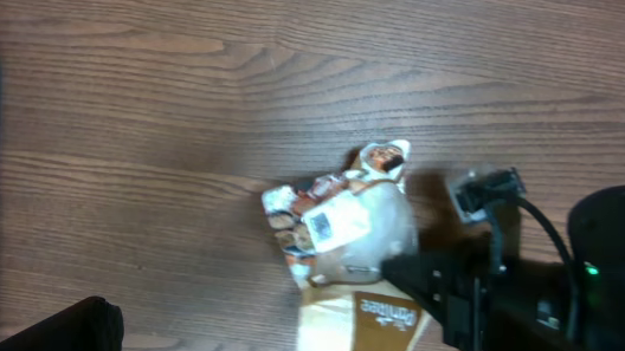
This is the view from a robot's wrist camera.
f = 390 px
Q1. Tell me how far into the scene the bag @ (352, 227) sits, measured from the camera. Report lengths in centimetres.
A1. 33.1 cm.

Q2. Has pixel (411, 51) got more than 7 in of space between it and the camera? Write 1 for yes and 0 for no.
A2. 1

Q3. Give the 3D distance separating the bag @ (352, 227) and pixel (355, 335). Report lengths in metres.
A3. 0.090 m.

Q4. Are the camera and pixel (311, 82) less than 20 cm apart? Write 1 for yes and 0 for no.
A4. 0

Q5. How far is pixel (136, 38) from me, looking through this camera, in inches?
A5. 13.8 in.

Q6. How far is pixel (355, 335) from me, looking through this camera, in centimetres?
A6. 32.0 cm.

